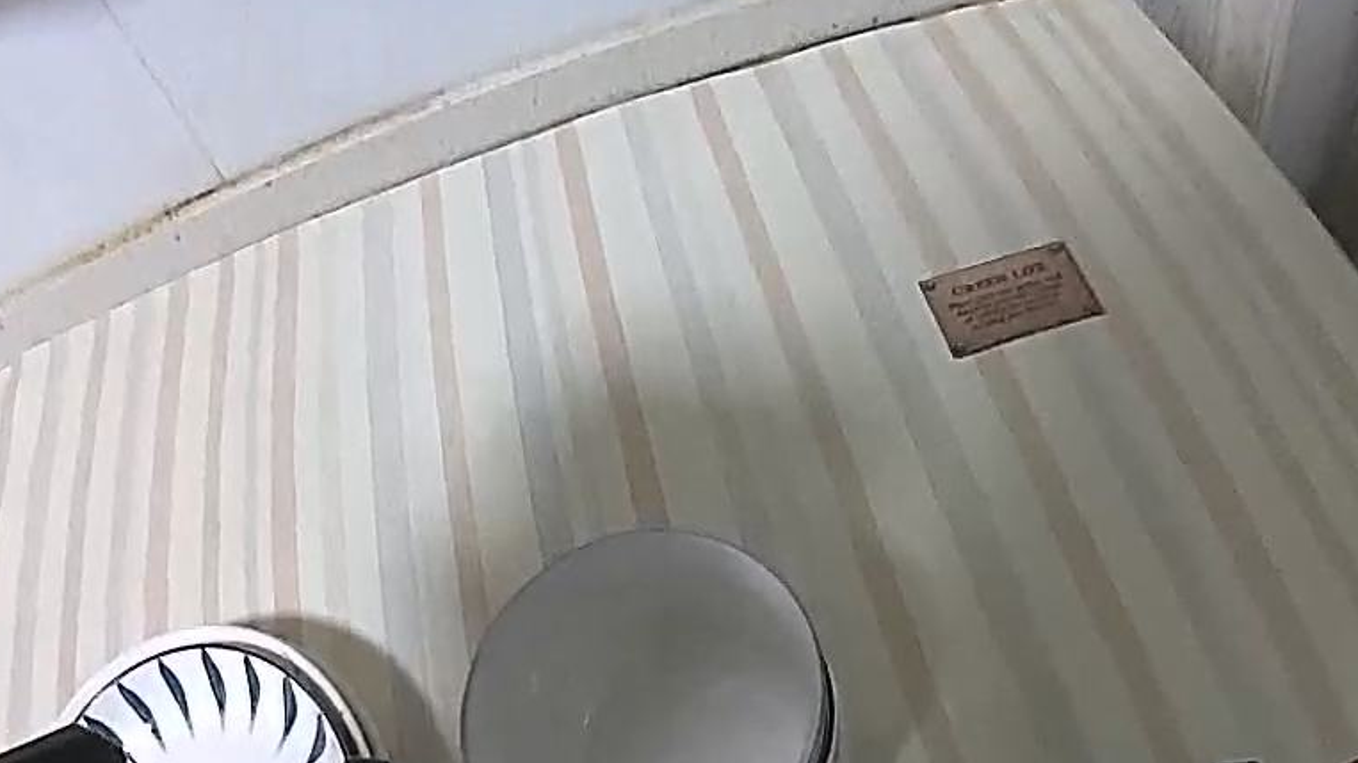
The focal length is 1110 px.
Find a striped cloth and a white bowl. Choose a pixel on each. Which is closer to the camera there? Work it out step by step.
Striped cloth: pixel (1088, 564), depth: about 41.9 cm
White bowl: pixel (652, 701), depth: about 34.3 cm
Comparison: 34.3 < 41.9
Closer to the camera: white bowl
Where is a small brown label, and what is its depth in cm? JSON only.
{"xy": [999, 301], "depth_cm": 49.0}
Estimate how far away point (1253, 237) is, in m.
0.489
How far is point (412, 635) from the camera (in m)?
0.446
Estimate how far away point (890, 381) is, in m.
0.476
